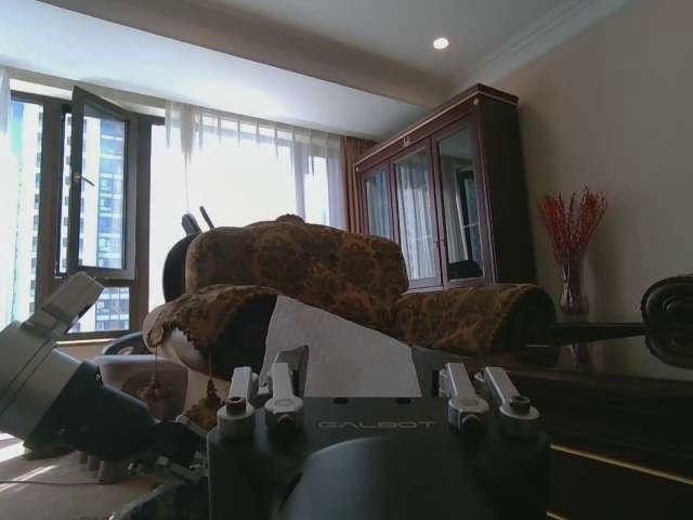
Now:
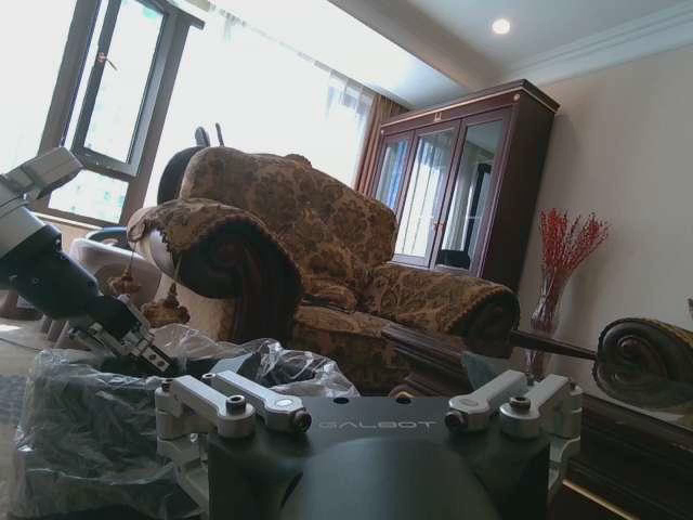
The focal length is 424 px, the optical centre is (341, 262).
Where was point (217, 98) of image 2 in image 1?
[193, 183]
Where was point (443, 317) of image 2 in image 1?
[481, 333]
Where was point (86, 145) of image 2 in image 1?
[79, 263]
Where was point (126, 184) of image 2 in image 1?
[126, 289]
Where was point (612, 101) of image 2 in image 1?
[566, 79]
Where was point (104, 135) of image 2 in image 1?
[93, 248]
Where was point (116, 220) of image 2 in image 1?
[125, 327]
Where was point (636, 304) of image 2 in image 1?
[659, 263]
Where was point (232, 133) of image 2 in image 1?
[216, 212]
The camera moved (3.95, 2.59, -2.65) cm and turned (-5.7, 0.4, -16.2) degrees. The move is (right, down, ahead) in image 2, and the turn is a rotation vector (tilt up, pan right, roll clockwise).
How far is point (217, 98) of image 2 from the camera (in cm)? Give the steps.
Same point in image 1: (193, 183)
Lens distortion: small
Without the rotation = (193, 183) rotated by (5.7, -0.4, 16.2) degrees = (220, 98)
Shift in x = 220 − 217 = 3 px, too small to triangulate
Estimated depth ≈ 321.9 cm
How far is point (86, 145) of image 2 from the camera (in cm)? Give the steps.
Same point in image 1: (79, 263)
Lens distortion: small
Without the rotation = (79, 263) rotated by (5.7, -0.4, 16.2) degrees = (88, 146)
Shift in x = 88 − 86 = 2 px, too small to triangulate
Estimated depth ≈ 289.1 cm
